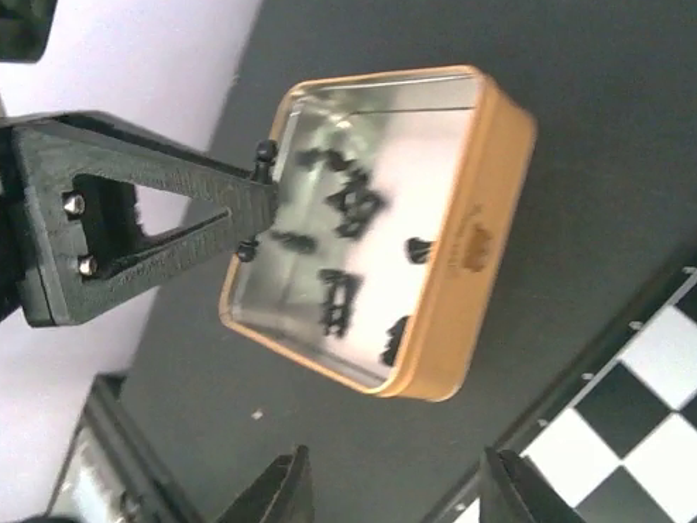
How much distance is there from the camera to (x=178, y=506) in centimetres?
48.5

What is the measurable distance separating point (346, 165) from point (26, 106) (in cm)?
37.1

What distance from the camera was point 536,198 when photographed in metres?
0.305

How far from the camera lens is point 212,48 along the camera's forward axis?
0.679 meters

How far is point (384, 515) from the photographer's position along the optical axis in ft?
1.067

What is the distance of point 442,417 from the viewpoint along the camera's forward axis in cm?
31.4

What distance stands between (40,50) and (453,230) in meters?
0.189

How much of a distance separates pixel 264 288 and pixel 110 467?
32.2cm

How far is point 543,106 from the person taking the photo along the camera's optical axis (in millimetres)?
316

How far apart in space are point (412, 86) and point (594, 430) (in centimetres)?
21.9

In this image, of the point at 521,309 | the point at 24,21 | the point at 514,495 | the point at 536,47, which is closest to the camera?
the point at 514,495

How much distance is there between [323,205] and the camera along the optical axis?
1.423 ft

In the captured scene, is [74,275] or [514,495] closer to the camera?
[514,495]

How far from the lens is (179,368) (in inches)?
21.69

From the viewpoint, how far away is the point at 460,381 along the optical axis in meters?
0.309

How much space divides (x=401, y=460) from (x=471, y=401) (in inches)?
2.40

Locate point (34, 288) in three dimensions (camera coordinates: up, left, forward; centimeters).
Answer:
(-0.9, 10.4, 18.7)

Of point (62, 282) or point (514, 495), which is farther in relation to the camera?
point (62, 282)

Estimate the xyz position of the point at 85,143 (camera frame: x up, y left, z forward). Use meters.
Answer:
(0.037, 0.082, 0.177)

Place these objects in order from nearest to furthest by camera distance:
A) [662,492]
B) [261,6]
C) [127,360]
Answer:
[662,492] → [261,6] → [127,360]

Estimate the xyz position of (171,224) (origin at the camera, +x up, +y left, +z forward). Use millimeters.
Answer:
(44, 216, 690)

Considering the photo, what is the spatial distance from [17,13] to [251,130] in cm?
38.2

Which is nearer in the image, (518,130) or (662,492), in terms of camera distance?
(662,492)
